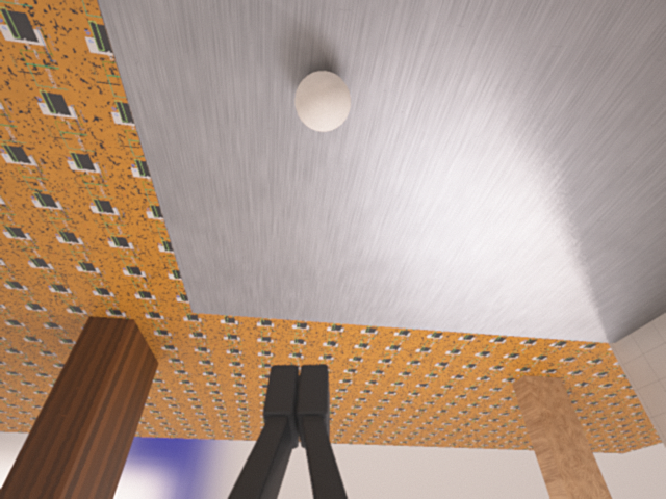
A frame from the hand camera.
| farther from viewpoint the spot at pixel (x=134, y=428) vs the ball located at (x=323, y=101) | the spot at pixel (x=134, y=428) |
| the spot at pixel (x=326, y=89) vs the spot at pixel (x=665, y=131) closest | the spot at pixel (x=326, y=89) |
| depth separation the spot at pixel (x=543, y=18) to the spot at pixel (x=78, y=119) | 80.7 centimetres |
